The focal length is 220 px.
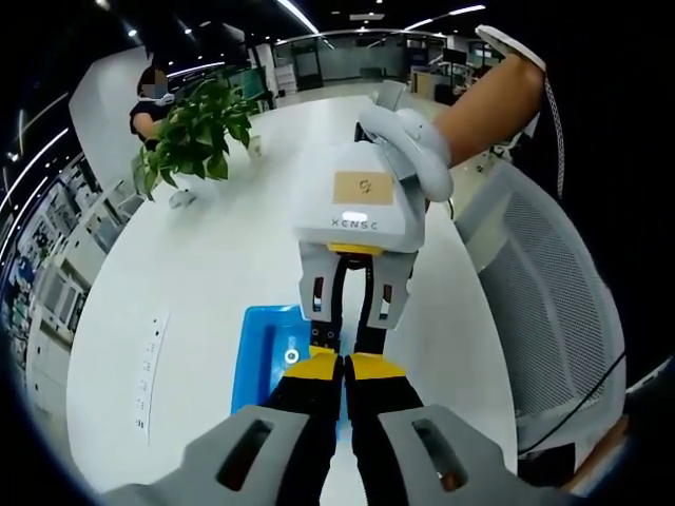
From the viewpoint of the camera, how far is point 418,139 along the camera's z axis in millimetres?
82

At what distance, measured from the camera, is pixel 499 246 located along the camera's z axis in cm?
32.5

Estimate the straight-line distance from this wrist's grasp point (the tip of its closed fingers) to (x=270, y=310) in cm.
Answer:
18.2

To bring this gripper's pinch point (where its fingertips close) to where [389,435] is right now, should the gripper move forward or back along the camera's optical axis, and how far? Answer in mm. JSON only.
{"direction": "back", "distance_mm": 72}

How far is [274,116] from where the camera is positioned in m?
1.186

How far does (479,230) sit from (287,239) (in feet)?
1.215

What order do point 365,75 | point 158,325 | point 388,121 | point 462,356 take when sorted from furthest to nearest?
point 365,75, point 158,325, point 462,356, point 388,121

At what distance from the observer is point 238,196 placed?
0.559 metres

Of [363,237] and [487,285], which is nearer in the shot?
[363,237]

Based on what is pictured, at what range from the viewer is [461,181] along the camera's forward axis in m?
1.754

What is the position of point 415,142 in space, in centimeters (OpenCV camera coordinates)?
(3.1, -4.8, 8.3)

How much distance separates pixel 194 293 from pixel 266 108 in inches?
68.60

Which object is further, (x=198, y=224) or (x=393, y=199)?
(x=198, y=224)

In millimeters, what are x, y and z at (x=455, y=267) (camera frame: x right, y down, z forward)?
(187, 21, 336)

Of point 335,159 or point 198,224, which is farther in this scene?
point 198,224

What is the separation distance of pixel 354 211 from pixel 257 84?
183.7 cm

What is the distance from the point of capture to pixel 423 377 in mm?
236

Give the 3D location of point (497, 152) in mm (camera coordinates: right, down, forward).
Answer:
(1664, -1094, 1779)

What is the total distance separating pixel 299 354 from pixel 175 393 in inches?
9.28

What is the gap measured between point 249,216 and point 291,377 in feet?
1.559

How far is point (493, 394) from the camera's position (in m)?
0.198

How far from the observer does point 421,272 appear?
13.33 inches

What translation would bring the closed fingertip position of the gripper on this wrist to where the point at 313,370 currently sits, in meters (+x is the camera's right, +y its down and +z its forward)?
(-0.016, -0.008, -0.028)

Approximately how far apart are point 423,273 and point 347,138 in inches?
23.76

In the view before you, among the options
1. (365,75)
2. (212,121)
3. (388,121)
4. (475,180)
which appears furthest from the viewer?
(365,75)

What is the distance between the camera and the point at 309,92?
4860 mm

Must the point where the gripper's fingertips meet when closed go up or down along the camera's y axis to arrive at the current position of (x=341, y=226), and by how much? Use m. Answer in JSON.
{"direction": "up", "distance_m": 0.070}
